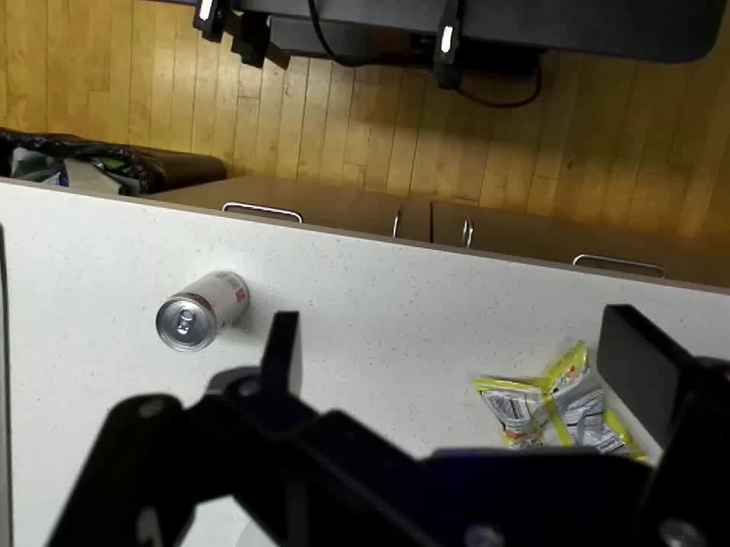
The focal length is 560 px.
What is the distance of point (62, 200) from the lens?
1.923ft

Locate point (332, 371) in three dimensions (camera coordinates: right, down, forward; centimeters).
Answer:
(-3.5, 10.7, 60.5)

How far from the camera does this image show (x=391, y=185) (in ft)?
4.604

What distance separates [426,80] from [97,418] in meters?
1.047

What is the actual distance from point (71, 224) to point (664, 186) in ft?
4.183

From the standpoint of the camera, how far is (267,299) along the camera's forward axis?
1.945 ft

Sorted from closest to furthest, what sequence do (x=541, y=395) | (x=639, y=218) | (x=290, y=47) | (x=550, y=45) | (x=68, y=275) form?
1. (x=550, y=45)
2. (x=541, y=395)
3. (x=68, y=275)
4. (x=290, y=47)
5. (x=639, y=218)

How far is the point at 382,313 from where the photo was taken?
1.915ft

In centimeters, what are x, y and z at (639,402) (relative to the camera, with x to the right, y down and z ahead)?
(6.9, 3.3, 14.3)

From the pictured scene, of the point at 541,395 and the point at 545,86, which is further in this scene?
the point at 545,86

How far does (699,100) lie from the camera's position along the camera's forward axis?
1.288 m

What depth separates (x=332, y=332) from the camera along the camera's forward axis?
0.595m

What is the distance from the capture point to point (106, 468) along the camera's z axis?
3.59 inches

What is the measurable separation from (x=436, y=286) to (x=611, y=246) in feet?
1.870

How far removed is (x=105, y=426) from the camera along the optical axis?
0.103m

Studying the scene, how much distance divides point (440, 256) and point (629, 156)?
3.205 feet

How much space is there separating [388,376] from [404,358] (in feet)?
0.092

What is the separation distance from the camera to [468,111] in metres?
1.346

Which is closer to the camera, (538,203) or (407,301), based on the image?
(407,301)

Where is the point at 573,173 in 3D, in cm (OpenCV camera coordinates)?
(49.8, -23.9, 135.3)

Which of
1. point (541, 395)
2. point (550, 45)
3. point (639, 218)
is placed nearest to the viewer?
point (550, 45)

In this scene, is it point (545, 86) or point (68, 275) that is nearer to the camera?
point (68, 275)

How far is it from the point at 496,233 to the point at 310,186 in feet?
1.715
